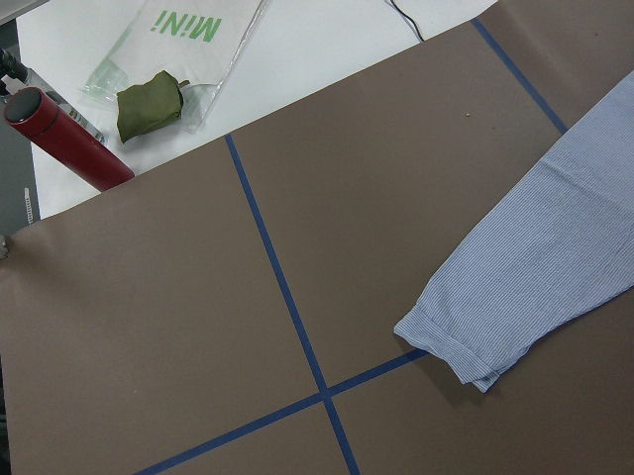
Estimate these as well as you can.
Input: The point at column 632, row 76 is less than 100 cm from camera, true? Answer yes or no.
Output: yes
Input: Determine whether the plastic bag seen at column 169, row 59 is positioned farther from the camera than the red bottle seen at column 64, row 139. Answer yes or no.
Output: yes
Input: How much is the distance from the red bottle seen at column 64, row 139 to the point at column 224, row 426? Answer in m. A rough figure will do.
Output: ~0.46 m
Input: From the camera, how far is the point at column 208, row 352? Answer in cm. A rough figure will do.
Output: Estimated at 57 cm.
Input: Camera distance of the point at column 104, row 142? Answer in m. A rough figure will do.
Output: Close to 0.86 m.
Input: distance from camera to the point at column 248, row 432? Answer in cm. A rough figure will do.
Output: Around 52 cm.
